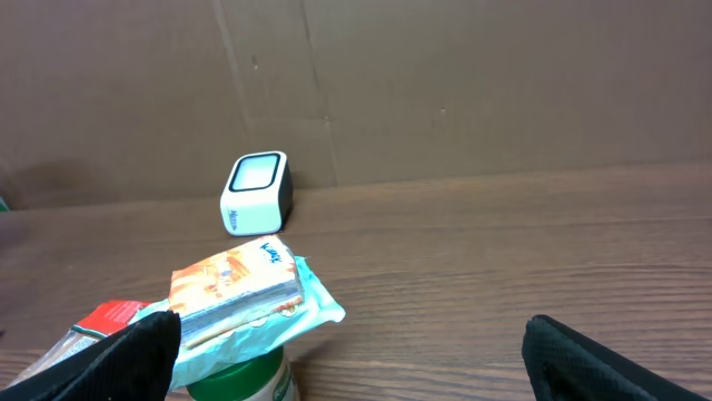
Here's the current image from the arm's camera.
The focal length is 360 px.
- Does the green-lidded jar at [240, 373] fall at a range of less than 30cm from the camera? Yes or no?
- Yes.
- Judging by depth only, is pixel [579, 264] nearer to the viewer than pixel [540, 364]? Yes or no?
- No.
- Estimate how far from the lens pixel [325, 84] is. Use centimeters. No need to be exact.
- 57cm.
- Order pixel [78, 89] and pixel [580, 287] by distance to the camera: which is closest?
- Pixel [580, 287].
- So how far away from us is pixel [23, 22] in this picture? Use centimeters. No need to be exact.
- 63cm.
